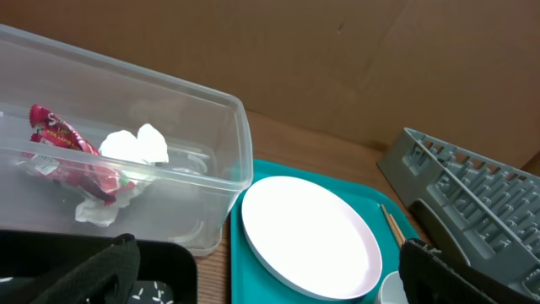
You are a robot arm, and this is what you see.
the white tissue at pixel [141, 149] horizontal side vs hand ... left
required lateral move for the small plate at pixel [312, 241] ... right
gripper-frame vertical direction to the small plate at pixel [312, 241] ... down
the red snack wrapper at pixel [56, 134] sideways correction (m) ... left by 0.209
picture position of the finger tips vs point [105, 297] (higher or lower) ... higher
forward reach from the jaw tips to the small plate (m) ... 0.187
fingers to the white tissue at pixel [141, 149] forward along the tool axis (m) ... 0.214
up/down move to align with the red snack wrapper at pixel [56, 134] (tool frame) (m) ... down by 0.029
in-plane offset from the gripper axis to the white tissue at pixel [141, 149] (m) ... left by 0.149 / down by 0.062
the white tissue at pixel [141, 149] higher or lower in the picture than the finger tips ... higher
